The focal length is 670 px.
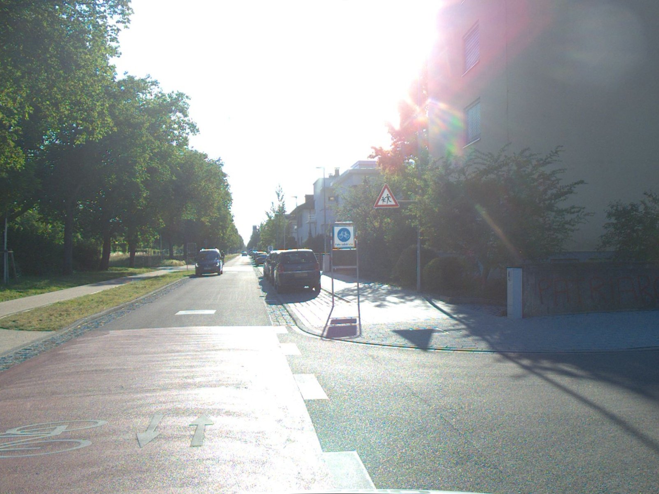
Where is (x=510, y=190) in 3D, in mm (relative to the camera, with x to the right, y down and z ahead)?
(5469, -1620, 19918)

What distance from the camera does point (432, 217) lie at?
1911cm

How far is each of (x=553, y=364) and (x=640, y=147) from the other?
51.3 ft

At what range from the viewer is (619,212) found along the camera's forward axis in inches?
778

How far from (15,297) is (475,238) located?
15513 millimetres

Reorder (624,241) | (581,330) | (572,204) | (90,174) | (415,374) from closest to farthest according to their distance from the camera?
(415,374) → (581,330) → (624,241) → (572,204) → (90,174)

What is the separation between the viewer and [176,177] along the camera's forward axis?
176 ft

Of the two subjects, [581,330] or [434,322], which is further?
[434,322]

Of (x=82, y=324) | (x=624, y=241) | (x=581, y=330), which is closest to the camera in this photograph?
(x=581, y=330)

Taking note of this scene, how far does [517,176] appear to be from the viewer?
21.6 metres

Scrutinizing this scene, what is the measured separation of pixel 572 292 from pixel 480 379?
21.6 ft

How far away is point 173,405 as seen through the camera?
21.4 feet

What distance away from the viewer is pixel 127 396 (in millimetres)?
7084

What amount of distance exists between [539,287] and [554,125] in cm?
996

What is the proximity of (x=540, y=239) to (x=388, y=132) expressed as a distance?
30.6m

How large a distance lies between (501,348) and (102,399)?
20.1 feet

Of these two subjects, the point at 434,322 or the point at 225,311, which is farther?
the point at 225,311

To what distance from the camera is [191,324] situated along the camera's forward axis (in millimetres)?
14815

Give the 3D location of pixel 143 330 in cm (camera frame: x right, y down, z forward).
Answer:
(-392, 168, 1413)

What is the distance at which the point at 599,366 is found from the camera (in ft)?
28.8

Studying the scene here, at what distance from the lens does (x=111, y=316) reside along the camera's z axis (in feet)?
58.9

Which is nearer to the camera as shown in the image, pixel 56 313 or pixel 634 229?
pixel 56 313

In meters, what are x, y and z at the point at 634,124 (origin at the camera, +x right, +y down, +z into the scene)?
(10.17, -3.91, 21.93)
